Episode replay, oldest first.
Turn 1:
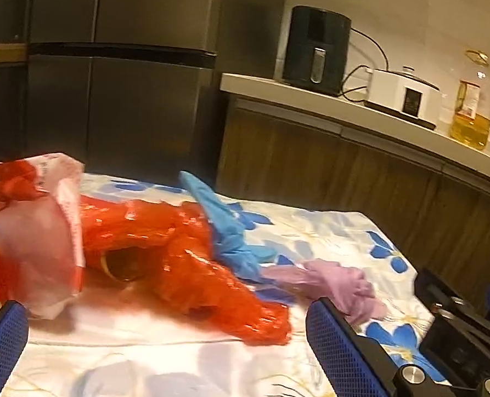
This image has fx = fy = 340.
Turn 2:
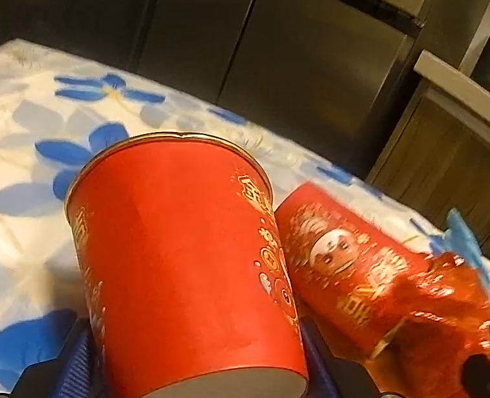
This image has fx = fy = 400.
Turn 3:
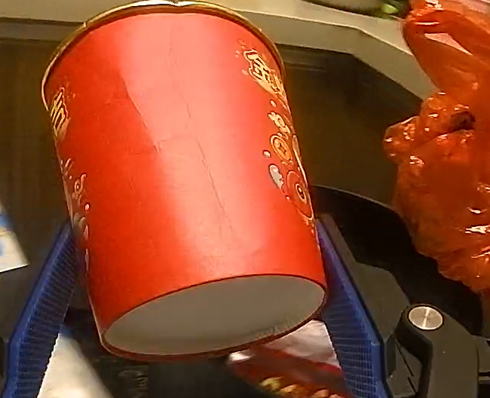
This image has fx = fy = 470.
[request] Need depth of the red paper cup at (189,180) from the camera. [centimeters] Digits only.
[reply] 9.2
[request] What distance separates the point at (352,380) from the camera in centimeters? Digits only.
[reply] 8.7
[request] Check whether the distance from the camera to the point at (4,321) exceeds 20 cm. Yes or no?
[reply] no
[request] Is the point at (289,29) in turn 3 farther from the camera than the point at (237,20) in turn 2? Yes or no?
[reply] no
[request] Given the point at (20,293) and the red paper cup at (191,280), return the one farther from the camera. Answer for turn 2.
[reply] point at (20,293)
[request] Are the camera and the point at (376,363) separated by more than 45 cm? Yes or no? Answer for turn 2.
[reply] no
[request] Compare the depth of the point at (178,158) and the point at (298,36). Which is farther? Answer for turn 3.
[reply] point at (298,36)
